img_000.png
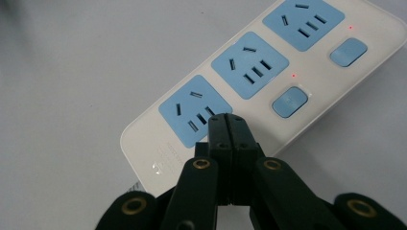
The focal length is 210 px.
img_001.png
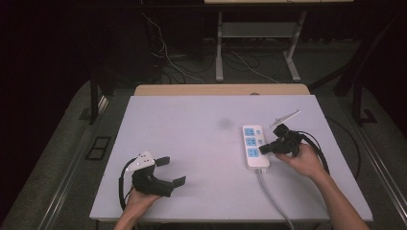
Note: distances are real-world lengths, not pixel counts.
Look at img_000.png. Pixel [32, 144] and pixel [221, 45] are 7 inches apart.
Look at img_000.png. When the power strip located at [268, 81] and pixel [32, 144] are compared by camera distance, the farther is pixel [32, 144].
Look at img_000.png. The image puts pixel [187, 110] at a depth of 5 inches.
